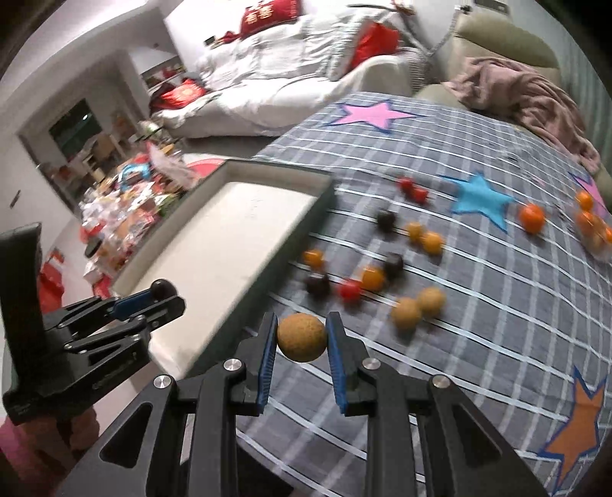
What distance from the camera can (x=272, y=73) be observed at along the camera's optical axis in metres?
1.434

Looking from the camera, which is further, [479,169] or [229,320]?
[479,169]

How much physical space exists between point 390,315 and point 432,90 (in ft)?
3.151

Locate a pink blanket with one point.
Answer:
[528,96]

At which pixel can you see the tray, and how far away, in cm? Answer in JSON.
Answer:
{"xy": [237, 229], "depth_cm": 29.7}

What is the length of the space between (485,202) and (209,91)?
273.5 cm

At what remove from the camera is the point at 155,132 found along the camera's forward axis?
1.783 m

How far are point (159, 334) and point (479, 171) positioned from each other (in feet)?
1.628

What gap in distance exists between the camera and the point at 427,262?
8.31 inches

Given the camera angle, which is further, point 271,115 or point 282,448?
point 271,115

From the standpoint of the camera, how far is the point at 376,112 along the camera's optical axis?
1.447ft

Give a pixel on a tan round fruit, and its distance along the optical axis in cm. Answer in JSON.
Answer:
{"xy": [302, 337], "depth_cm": 10.2}

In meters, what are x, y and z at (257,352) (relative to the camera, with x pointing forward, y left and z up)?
(0.084, 0.016, -0.035)

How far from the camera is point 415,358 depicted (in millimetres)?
164

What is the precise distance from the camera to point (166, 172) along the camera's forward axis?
0.589 meters

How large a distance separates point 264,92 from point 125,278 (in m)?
1.390

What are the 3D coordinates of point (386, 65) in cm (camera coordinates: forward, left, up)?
(63.8, -33.8, 76.0)

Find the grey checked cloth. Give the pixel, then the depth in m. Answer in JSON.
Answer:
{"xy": [478, 344], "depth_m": 0.151}

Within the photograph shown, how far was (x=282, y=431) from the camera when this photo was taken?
0.152 meters

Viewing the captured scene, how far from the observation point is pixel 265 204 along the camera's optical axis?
31.4 centimetres

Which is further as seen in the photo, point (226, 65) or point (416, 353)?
point (226, 65)
